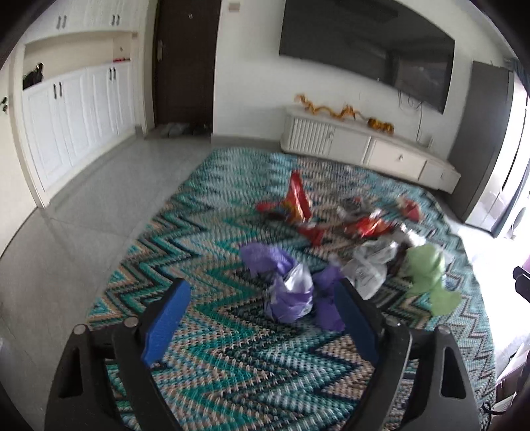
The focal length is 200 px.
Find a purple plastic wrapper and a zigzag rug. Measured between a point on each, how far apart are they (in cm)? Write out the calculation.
Purple plastic wrapper: at (262, 258), depth ≈ 19.2 cm
Zigzag rug: at (232, 368), depth ≈ 13.7 cm
Offset in the image plane ≈ 9.2 cm
Depth offset = 19.2 − 13.7 = 5.5 cm
Straight-line distance = √(offset in the image plane² + depth offset²) = √(9.2² + 5.5²) = 10.7 cm
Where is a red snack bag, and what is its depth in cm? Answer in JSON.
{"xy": [295, 202], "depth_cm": 23.7}
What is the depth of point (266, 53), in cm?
111.5
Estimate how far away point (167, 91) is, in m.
1.818
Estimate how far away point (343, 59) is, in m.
1.044
